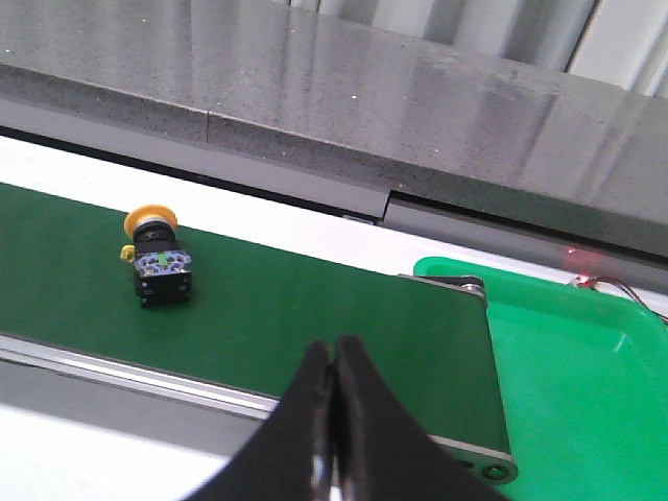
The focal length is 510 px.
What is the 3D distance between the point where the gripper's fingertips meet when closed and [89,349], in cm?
24.9

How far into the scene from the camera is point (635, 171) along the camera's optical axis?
26.35 inches

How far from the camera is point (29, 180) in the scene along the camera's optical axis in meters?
0.554

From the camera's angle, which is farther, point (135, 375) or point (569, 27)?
point (569, 27)

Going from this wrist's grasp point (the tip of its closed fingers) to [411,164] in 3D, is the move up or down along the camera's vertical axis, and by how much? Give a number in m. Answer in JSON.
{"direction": "up", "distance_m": 0.113}

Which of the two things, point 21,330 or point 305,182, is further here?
point 305,182

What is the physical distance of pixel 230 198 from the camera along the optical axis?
0.601 meters

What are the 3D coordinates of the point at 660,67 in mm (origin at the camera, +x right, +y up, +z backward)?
(646, 335, -1015)

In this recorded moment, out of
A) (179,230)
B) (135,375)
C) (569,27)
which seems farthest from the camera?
(569,27)

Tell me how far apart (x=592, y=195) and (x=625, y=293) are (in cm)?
12.0

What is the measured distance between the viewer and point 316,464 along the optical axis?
0.068m

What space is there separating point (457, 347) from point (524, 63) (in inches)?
33.83

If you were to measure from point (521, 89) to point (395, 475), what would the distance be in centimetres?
93.4

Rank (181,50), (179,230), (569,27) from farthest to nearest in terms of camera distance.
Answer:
(569,27) > (181,50) > (179,230)

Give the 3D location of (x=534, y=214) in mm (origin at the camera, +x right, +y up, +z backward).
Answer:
(226, 26, -572)

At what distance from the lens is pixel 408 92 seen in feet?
2.481

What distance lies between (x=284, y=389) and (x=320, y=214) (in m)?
0.319

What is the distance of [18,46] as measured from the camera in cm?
59.7

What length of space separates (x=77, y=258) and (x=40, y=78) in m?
0.297

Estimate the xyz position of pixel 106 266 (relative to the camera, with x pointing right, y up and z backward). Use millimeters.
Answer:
(-161, -20, -373)

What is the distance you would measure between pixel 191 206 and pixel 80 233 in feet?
0.602

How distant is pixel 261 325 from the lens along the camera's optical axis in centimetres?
35.8

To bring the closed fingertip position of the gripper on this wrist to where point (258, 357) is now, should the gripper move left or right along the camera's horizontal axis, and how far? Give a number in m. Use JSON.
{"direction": "left", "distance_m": 0.050}

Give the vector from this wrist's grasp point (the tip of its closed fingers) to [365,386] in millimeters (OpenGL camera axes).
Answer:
(3, 6, 28)

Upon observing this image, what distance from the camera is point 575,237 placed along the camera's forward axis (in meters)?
0.596

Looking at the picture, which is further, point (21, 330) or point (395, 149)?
point (395, 149)

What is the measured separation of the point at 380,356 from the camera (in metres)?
0.355
